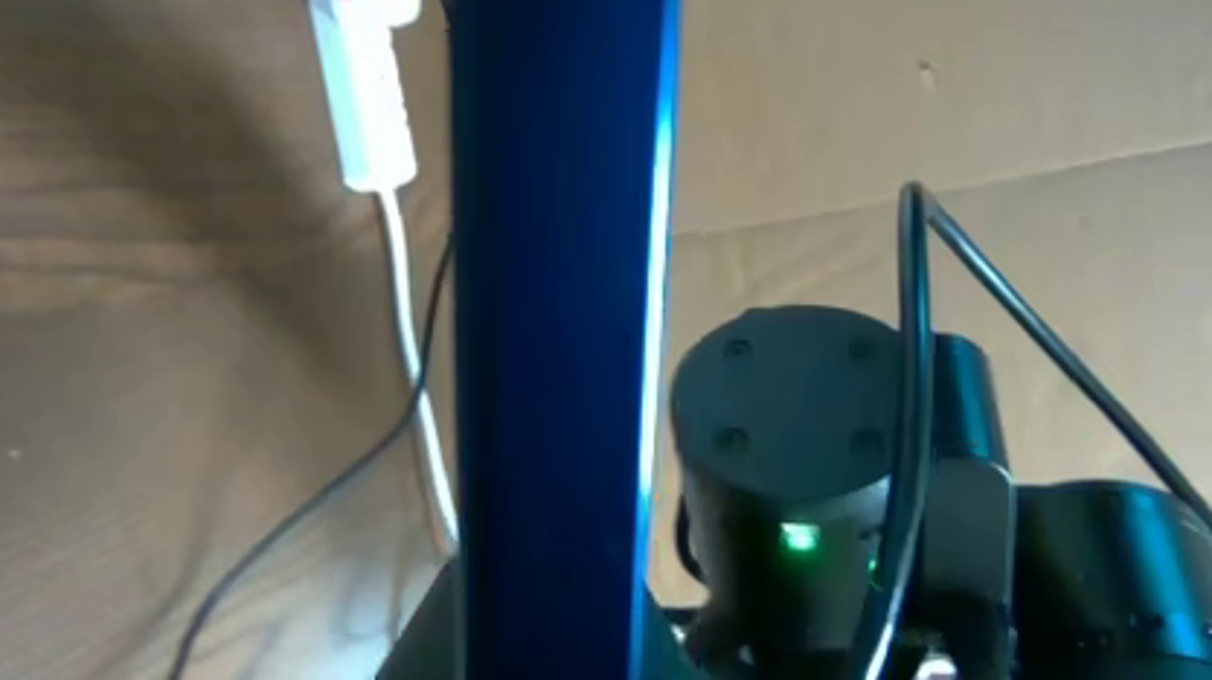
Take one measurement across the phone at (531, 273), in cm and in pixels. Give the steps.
Actual size ≈ 1.2 cm
Endpoints: (457, 273), (661, 273)
Size in the image = 661 - 457 = 204 px
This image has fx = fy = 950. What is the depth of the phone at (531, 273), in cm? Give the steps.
Depth = focal length · actual size / size in the image = 950 · 1.2 / 204 = 5.6 cm
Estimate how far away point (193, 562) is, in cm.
44.5
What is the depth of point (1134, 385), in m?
0.840
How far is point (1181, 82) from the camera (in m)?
0.789
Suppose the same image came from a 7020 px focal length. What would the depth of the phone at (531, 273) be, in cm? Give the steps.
Depth = focal length · actual size / size in the image = 7020 · 1.2 / 204 = 41.3 cm
